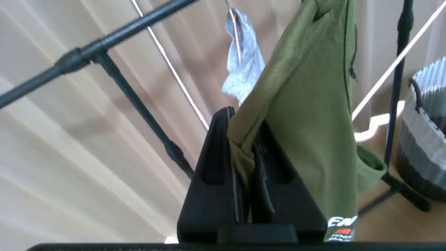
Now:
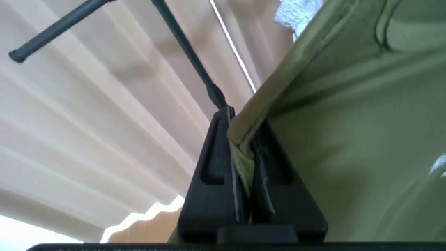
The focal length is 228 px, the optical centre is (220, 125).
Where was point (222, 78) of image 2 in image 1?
[182, 128]
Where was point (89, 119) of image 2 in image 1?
[37, 179]
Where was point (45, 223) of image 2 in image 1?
out of view
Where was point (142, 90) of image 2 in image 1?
[99, 145]
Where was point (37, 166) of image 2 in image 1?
out of view
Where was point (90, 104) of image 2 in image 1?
[40, 163]
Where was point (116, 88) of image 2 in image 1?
[70, 145]
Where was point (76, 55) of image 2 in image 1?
[25, 115]
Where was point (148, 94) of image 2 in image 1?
[106, 148]
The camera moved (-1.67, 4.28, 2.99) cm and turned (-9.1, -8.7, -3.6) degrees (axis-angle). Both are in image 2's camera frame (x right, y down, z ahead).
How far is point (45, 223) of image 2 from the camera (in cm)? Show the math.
In image 1: out of view, so can't triangulate
Depth ≈ 124.3 cm
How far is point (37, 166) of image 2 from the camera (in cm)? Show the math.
In image 1: out of view, so can't triangulate
Depth ≈ 97.6 cm
